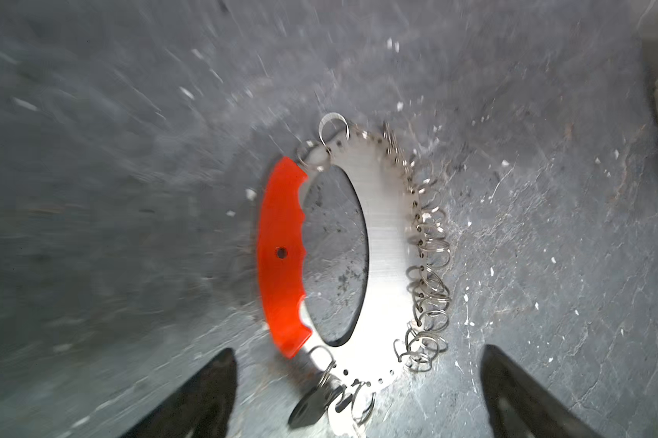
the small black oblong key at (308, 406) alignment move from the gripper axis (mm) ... 31 to the left and 78 down
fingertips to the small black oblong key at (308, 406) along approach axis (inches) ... 1
